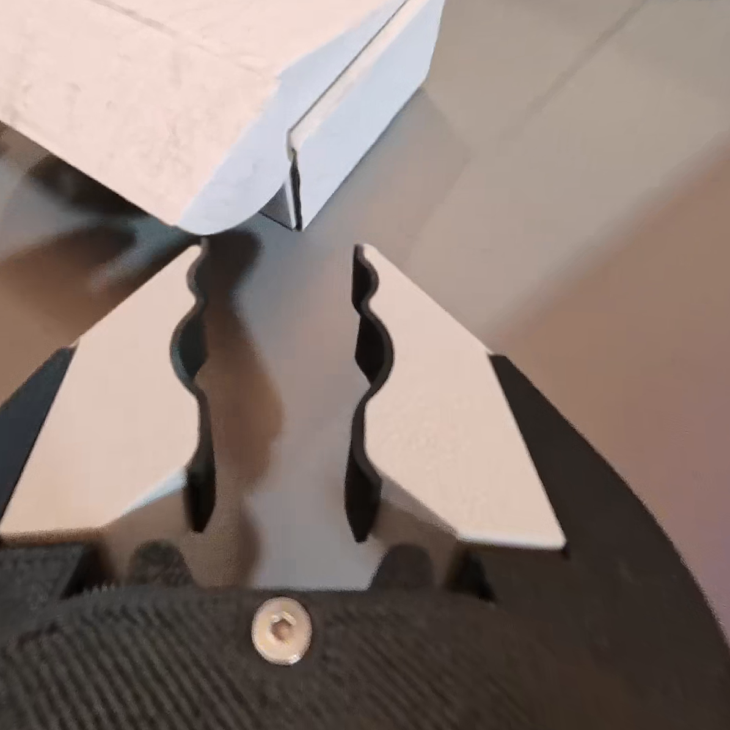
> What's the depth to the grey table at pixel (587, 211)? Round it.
About 8 inches
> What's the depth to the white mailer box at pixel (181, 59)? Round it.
About 5 inches
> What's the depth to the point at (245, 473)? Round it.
About 7 inches
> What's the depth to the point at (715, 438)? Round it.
About 7 inches
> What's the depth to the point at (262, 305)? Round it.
About 7 inches
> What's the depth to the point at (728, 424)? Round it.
About 7 inches
